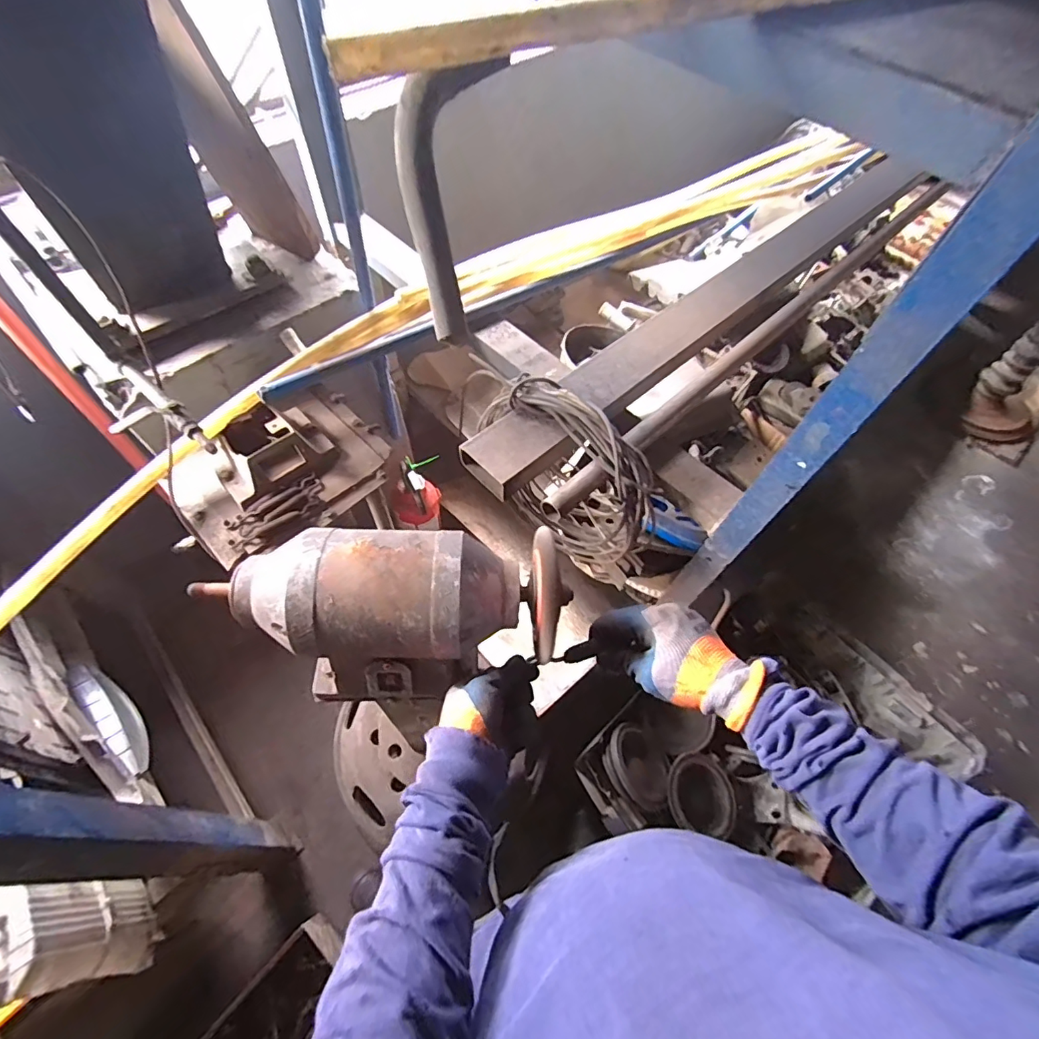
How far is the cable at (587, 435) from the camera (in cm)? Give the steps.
Endpoints: (499, 397), (647, 546)
True size ≈ 36.2 cm
Size in pixels = √((647 − 499)² + (546 − 397)²) = 210 px
Focal length ≈ 500 px
Depth = focal length × true size ÷ size in pixels = 500 × 36.2 ÷ 210 = 86.2 cm
